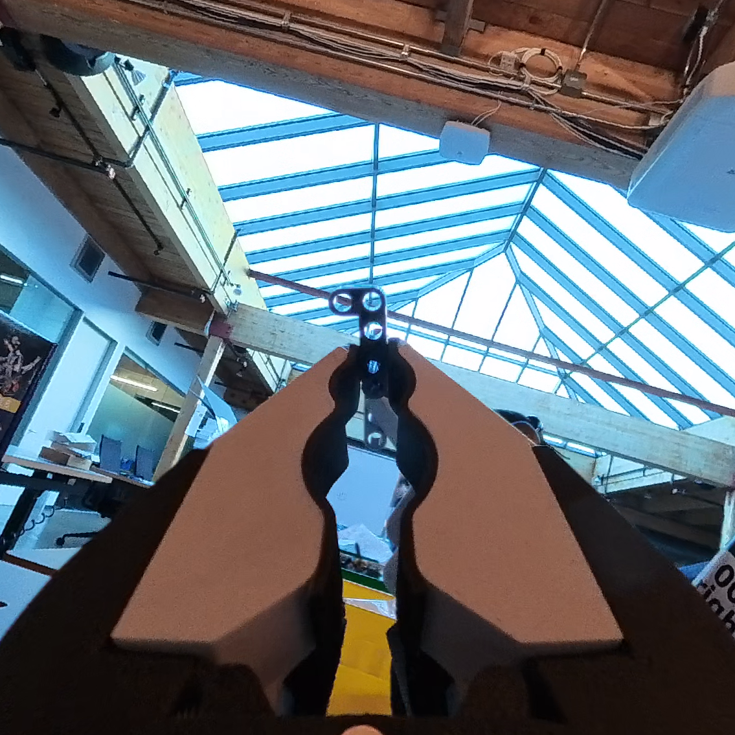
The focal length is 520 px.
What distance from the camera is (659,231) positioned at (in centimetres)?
501.2

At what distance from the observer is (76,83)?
3705 millimetres

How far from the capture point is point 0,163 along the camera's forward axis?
479.6 cm

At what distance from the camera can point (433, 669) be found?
0.18 metres

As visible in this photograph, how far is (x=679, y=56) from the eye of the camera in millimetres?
2623

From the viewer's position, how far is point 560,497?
0.271ft

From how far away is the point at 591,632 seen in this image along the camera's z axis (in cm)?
6.2

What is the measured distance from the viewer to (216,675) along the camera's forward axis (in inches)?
2.30

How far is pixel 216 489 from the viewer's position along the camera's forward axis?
0.283 feet

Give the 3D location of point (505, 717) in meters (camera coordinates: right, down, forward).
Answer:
(0.015, 0.038, 0.053)

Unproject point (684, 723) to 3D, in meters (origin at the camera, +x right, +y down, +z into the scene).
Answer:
(0.034, 0.039, 0.053)
